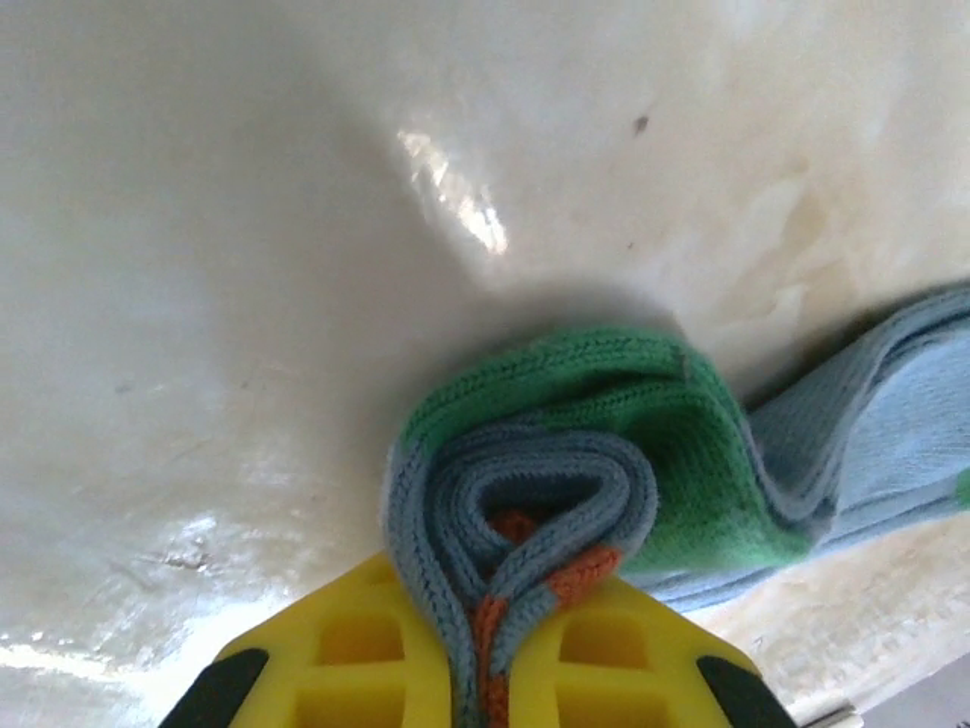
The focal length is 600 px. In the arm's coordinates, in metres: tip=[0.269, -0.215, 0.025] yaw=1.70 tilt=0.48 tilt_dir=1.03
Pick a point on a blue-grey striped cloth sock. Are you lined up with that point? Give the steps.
Blue-grey striped cloth sock: pixel (523, 501)
Spot straight below the gripper: (451, 520)
Gap right in the image ≈ 0.007 m
Gap up in the image ≈ 0.019 m
Image right, in the arm's axes = (cos(yaw), sin(yaw)) = (cos(1.70), sin(1.70)) = (-0.129, 0.992)
Image up, in the arm's axes = (-sin(yaw), cos(yaw)) = (-0.992, -0.129)
Move = gap right · image right + gap up · image up = 0.007 · (-0.129, 0.992) + 0.019 · (-0.992, -0.129) = (-0.020, 0.004) m
New position = tip + move = (0.269, -0.215) + (-0.020, 0.004) = (0.249, -0.211) m
Distance to move = √((-0.020)² + 0.004²) = 0.02040 m
Lined up (within 0.02 m)? 0.02040 ≥ 0.02, so no
